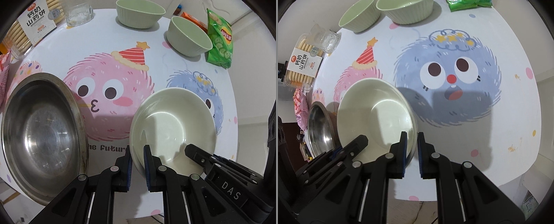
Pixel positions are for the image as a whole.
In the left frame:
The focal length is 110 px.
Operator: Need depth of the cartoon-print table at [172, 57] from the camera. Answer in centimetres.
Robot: 19.2 cm
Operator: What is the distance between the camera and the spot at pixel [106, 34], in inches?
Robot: 6.4 in
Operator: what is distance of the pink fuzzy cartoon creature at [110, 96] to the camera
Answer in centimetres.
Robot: 15.5 cm
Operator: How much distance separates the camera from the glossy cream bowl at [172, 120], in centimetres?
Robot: 15.6 cm
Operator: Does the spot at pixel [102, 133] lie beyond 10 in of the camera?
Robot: no
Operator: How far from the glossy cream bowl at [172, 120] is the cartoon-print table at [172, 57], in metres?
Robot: 0.144 m
